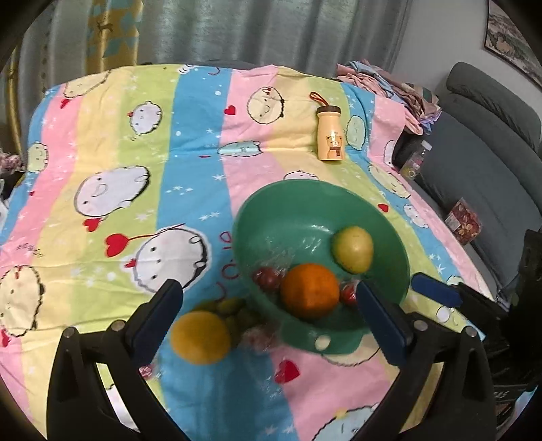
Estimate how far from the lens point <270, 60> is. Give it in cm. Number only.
73.7
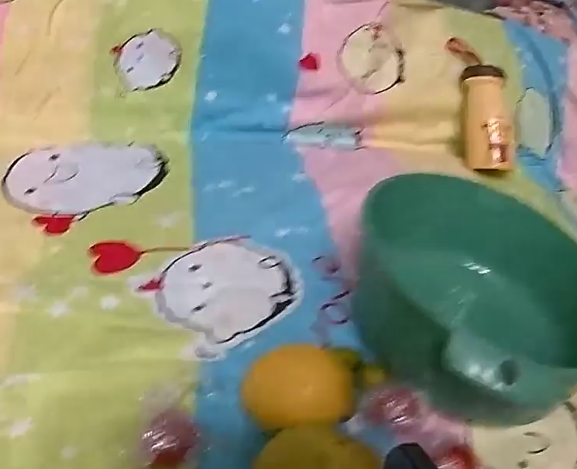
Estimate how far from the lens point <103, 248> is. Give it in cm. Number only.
35.4
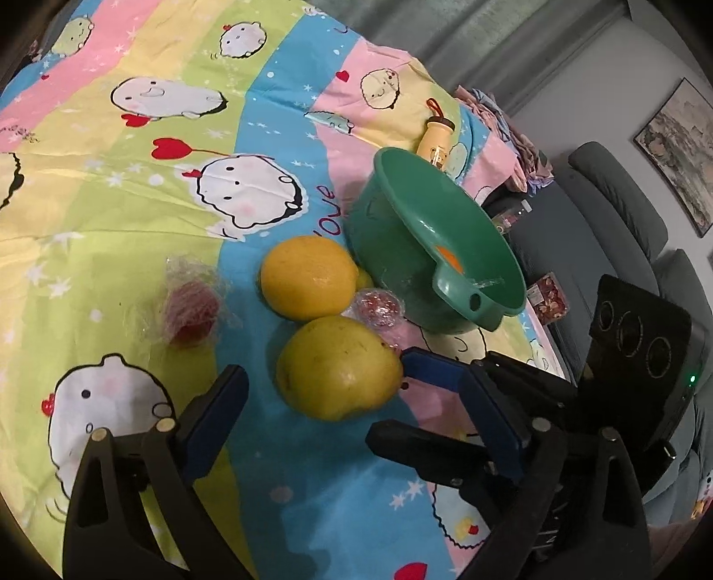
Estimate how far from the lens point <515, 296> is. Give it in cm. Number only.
24.9
